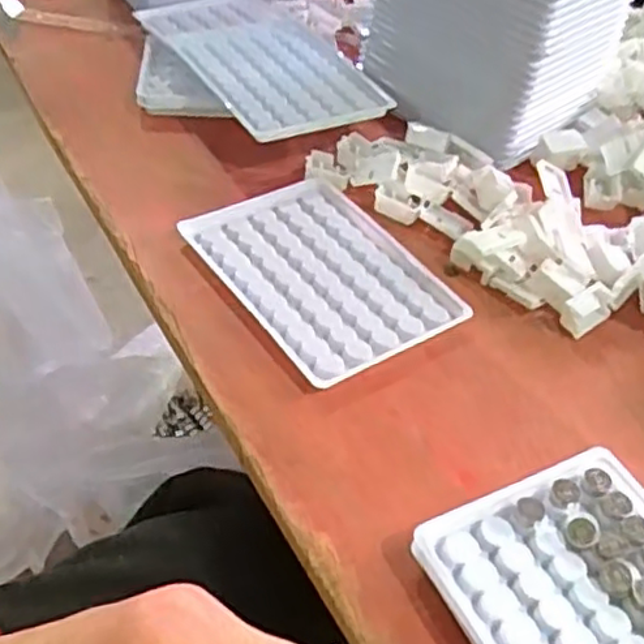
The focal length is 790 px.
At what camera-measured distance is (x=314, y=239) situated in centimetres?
41.6

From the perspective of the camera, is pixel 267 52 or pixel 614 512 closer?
pixel 614 512

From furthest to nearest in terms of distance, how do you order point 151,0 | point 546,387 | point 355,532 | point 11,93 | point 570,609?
point 11,93
point 151,0
point 546,387
point 355,532
point 570,609

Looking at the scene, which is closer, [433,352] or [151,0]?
[433,352]

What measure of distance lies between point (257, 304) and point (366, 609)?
15.8 cm

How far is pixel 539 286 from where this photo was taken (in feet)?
1.298

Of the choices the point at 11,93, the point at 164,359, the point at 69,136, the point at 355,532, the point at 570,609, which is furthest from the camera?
the point at 11,93

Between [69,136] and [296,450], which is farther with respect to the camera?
[69,136]

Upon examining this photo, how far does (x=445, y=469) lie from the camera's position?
0.325 meters

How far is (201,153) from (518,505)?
11.46 inches

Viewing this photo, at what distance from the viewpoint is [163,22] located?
1.815 ft

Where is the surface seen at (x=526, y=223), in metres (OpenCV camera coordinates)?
(0.106, -0.051, 0.412)

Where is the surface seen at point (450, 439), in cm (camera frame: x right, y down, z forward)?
(5.5, 5.1, 33.5)

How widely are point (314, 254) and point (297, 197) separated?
50 mm

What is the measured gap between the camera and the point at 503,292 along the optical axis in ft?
1.319

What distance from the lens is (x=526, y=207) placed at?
42.7 cm

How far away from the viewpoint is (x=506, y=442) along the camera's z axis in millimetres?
336

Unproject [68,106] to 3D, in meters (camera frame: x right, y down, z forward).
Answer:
(-0.155, -0.131, 0.488)

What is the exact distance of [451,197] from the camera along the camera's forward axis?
0.441m

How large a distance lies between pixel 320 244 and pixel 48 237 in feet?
1.296

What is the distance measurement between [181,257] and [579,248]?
20.7 cm

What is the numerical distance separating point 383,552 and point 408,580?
0.046 feet

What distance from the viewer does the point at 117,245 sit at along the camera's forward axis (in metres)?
0.407
